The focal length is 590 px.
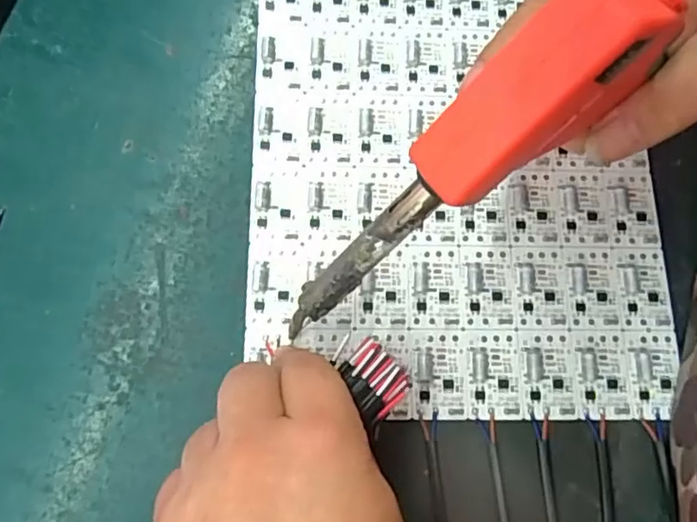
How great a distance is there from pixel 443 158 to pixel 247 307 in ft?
0.435

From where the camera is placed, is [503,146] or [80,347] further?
[80,347]

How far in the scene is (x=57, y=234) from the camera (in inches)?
11.20

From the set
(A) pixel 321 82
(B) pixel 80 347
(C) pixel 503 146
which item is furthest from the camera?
(A) pixel 321 82

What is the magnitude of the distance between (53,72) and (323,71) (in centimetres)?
14.1

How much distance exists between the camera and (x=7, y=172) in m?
0.288

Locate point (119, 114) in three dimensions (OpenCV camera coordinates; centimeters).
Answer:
(-11.8, -7.6, 29.6)

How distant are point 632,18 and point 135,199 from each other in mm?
229

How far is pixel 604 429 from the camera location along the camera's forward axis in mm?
283

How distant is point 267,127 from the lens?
29.4cm

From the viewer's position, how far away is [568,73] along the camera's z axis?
0.166 m

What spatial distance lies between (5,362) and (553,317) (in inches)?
10.08

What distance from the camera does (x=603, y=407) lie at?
28.5 cm

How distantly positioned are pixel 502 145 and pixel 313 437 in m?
0.110

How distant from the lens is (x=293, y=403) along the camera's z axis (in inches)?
8.36

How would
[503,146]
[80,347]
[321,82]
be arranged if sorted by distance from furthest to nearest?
[321,82] → [80,347] → [503,146]

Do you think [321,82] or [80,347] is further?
[321,82]

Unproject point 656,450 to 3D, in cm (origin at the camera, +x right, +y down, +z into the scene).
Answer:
(14.0, 8.5, 28.3)

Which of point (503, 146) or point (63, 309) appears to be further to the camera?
point (63, 309)

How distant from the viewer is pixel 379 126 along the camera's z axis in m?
0.301

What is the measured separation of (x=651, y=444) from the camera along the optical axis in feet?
0.929

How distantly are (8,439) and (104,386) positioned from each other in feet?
0.152

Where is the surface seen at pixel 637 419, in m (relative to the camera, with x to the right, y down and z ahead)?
(0.133, 0.072, 0.286)
